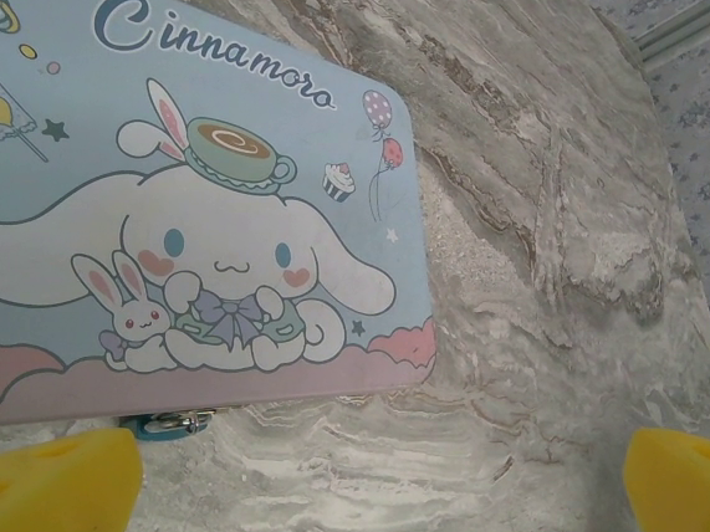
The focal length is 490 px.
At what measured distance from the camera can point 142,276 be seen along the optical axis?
0.438 feet

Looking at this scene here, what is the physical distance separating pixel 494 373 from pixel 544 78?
319 mm

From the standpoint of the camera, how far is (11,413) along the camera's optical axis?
0.361 ft

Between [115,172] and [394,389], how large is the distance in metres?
0.115

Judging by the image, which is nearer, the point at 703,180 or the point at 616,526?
the point at 616,526

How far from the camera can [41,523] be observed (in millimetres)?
70

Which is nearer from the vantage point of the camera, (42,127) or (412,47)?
(42,127)

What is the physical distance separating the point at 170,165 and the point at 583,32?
605mm

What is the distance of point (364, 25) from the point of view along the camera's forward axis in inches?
13.17

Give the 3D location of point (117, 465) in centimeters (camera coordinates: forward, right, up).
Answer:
(8.8, -4.3, -3.6)

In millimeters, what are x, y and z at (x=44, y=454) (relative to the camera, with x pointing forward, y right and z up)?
(80, -51, -31)

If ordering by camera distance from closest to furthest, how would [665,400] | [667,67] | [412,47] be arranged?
[412,47]
[665,400]
[667,67]

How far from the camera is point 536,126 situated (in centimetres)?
44.7

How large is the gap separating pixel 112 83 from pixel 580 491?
0.382 metres

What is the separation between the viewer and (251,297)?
0.496 feet

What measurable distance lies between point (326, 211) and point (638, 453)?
122mm

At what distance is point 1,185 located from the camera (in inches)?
4.69

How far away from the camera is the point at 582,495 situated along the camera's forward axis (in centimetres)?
35.0

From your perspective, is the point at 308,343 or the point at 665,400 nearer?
the point at 308,343

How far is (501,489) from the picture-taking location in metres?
0.300

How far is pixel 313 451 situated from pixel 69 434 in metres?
0.104

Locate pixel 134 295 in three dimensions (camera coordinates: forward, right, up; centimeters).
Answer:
(13.1, -5.8, -0.8)

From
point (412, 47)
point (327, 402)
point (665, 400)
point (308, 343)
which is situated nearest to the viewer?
point (308, 343)
